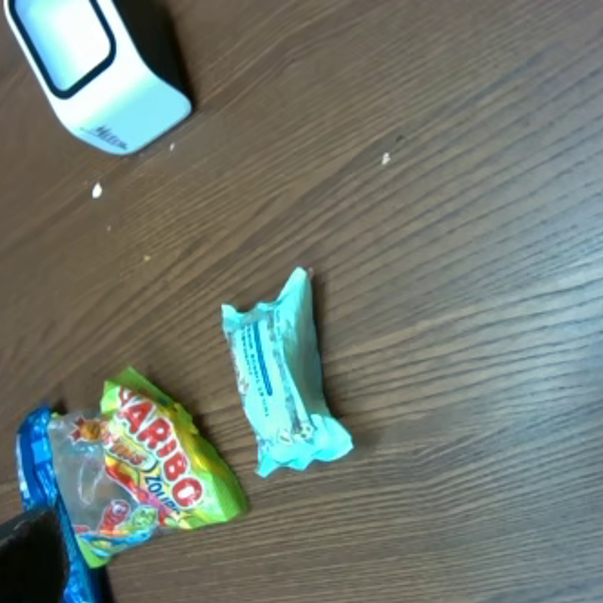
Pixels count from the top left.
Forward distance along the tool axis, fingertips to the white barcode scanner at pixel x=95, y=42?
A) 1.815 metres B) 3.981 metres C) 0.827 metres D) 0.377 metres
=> D)
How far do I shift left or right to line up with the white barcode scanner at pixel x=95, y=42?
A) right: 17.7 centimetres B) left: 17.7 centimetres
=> B)
